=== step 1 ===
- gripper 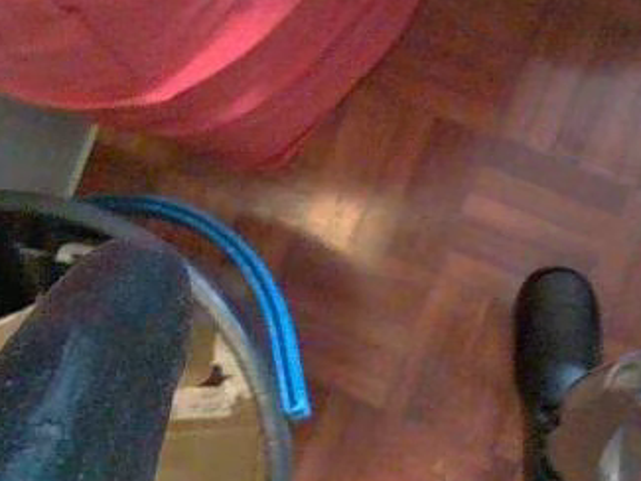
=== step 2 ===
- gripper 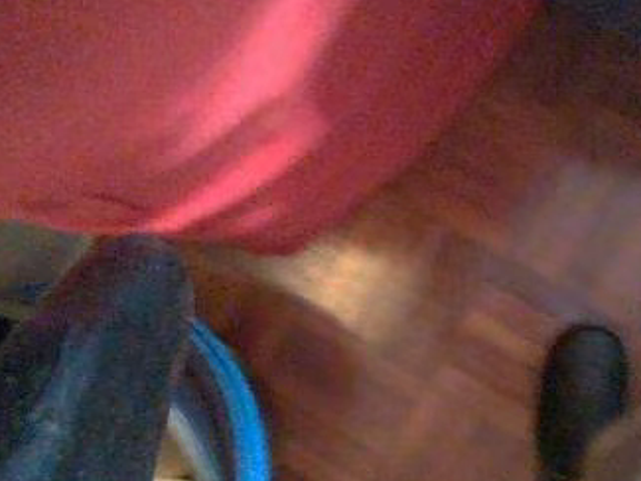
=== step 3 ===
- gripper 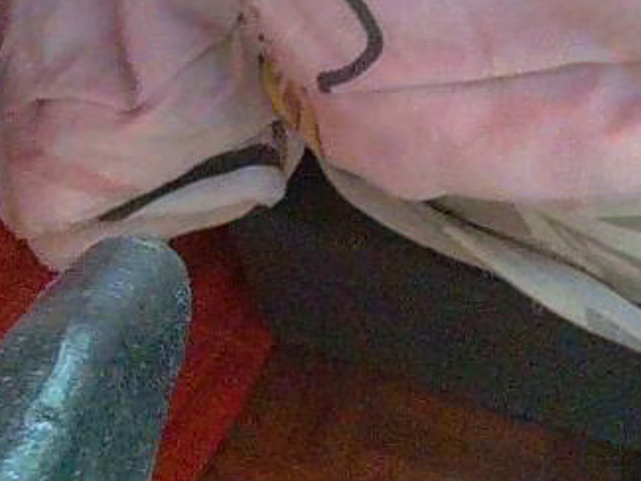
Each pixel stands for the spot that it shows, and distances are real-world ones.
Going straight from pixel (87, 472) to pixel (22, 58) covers 10.5 inches.
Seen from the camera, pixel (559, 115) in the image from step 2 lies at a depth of 24.6 inches.
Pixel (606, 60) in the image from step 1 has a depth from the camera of 25.5 inches.
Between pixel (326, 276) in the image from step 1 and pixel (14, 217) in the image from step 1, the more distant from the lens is pixel (326, 276) in the image from step 1.
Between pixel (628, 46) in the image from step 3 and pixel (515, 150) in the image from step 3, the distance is 1.6 inches.
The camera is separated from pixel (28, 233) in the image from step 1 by 19.3 inches.
